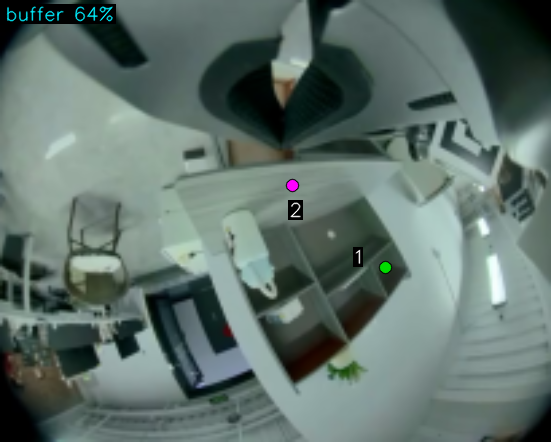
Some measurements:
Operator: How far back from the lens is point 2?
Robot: about 34.1 cm
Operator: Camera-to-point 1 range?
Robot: about 75.7 cm
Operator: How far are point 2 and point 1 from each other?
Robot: about 87.2 cm
